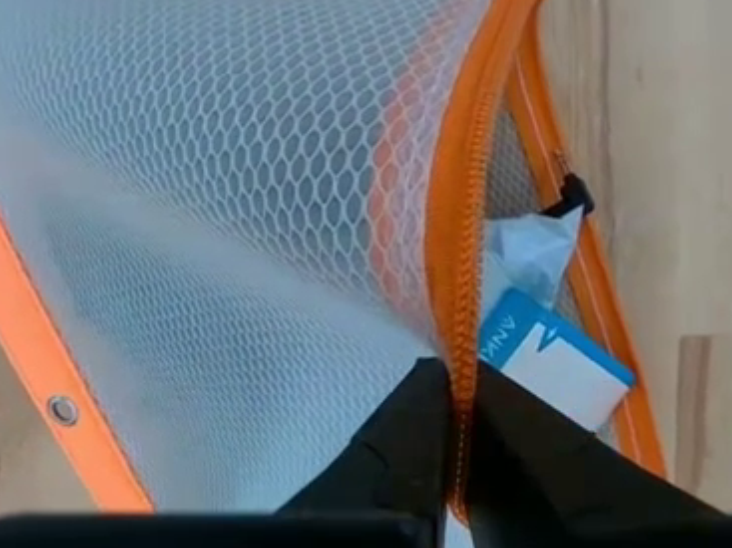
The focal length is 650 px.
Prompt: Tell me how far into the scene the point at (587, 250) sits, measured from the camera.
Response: roughly 10.2 inches

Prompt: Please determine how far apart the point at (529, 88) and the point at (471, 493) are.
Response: roughly 7.9 inches

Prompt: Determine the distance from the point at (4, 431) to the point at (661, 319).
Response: roughly 11.4 inches

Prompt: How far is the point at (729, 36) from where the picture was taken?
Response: roughly 9.9 inches

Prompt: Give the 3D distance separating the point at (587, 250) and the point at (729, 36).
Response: roughly 4.1 inches

